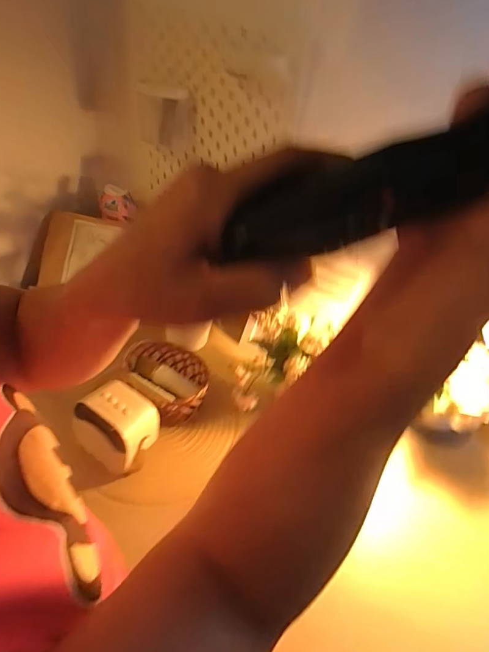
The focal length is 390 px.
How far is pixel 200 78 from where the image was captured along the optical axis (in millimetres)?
697

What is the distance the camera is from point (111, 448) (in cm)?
55.0

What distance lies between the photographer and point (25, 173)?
0.757 meters

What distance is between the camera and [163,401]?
0.608 metres

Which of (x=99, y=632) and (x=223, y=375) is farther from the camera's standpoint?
(x=223, y=375)

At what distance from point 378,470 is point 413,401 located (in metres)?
0.043

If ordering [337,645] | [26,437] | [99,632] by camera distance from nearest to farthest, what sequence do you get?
[99,632] → [26,437] → [337,645]

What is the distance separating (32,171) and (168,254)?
790mm

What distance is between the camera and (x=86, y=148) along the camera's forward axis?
86.7 cm

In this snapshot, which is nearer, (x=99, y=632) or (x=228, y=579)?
(x=99, y=632)

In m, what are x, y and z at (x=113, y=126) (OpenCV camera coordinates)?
(-0.295, -0.449, 0.821)

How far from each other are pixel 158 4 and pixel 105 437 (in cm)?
69.4

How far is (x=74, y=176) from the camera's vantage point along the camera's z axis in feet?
2.899

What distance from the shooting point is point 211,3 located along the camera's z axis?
1.872 feet

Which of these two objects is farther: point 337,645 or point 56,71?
point 56,71

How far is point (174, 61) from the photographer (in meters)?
0.692

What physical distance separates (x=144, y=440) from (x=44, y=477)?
1.085ft

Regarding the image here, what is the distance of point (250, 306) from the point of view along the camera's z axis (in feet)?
0.539

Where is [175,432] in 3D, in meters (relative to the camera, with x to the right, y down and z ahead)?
(-0.115, 0.170, 0.652)

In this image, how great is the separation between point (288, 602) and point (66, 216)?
0.853 meters

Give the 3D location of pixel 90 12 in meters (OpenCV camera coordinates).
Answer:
(-0.276, -0.562, 0.629)

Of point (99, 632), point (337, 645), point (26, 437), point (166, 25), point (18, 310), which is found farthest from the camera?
point (166, 25)

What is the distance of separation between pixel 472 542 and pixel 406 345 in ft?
1.793
